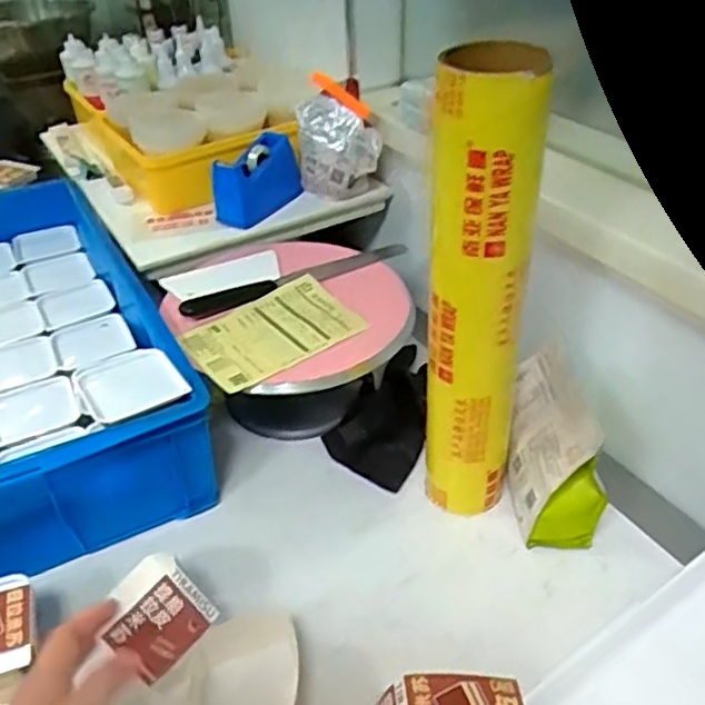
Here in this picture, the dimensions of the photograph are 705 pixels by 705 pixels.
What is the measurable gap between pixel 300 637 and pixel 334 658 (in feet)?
0.118

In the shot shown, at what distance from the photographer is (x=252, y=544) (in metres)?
0.759

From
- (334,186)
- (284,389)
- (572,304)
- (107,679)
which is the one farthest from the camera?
(334,186)

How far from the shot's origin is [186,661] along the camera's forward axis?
627mm

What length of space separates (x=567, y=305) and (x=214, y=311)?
41.8cm

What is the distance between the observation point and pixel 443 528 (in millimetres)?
757

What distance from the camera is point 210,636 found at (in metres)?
0.634

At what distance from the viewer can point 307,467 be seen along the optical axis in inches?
33.18

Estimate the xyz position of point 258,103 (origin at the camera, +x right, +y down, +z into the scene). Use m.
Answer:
(-0.155, -0.410, 1.167)

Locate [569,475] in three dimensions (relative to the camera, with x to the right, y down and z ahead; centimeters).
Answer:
(20.5, 11.6, 66.6)

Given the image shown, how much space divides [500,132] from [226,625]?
1.569ft

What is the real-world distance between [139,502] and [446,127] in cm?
47.6

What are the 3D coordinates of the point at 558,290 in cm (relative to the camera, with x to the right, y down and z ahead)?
(24.5, -7.3, 84.0)

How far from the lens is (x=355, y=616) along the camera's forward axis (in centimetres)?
68.5

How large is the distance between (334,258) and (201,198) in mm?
263

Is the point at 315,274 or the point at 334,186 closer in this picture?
the point at 315,274

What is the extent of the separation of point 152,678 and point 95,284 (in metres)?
0.605

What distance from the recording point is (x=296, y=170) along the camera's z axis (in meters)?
1.046

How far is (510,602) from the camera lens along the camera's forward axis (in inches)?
27.36

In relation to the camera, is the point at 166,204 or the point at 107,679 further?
the point at 166,204

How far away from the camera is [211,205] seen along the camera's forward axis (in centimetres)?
103.2

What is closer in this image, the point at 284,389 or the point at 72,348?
the point at 284,389

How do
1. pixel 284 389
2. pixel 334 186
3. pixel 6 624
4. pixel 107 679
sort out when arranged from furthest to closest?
pixel 334 186
pixel 284 389
pixel 6 624
pixel 107 679
